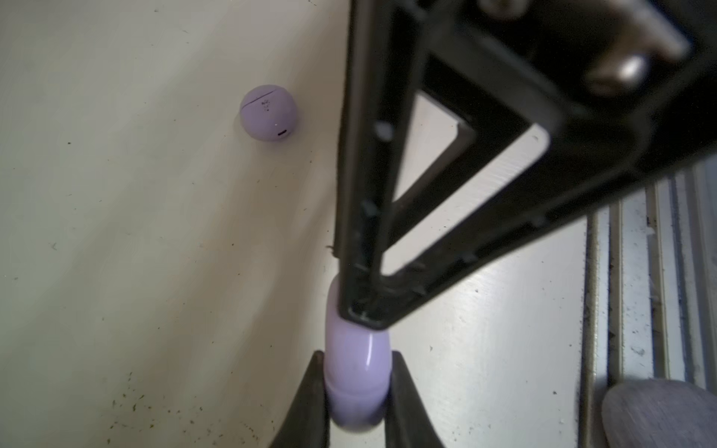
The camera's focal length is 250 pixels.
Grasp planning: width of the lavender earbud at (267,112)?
It's about 49 mm across.
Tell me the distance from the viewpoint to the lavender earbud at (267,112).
The depth is 213 mm.
